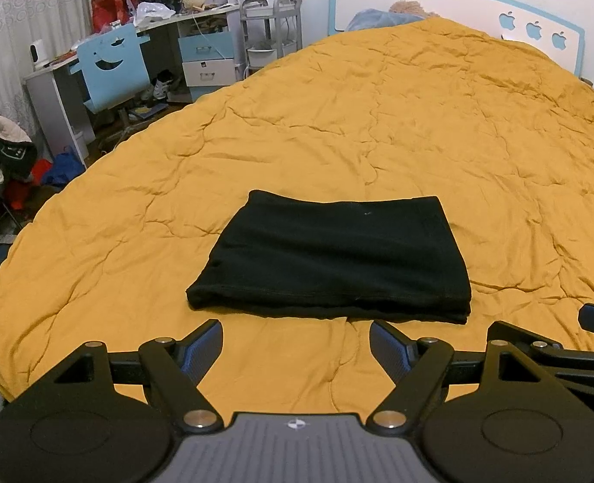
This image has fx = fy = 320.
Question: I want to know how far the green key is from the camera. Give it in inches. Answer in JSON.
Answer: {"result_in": null}

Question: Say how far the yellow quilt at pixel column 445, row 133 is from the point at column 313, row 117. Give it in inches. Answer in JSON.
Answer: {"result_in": 12.4}

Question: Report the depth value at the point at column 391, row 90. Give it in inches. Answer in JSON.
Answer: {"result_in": 34.7}

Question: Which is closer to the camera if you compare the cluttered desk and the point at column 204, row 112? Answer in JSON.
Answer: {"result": "point at column 204, row 112"}

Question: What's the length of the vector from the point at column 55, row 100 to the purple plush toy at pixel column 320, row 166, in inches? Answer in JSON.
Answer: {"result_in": null}

